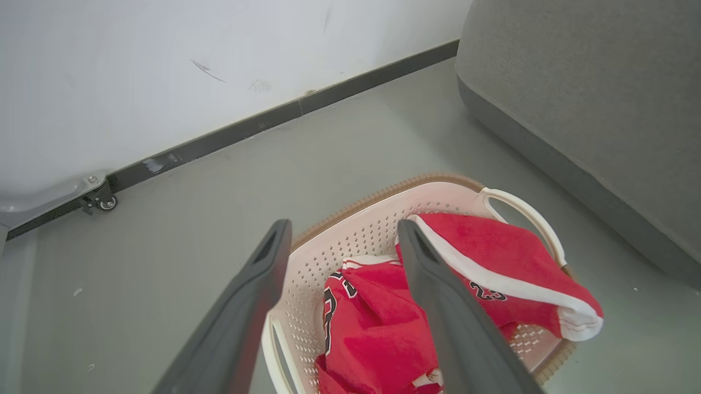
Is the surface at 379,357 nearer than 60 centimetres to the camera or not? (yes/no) Yes.
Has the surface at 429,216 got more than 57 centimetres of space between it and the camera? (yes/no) No.
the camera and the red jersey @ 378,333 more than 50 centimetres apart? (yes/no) No.
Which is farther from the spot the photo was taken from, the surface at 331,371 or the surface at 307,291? The surface at 307,291.
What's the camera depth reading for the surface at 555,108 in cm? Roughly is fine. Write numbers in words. Thirty-eight centimetres.
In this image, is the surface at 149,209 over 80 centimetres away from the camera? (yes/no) No.
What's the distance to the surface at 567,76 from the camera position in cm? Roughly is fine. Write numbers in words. Thirty-four centimetres.
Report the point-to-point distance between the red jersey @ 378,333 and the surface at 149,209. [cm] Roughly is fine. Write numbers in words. Fifty-six centimetres.
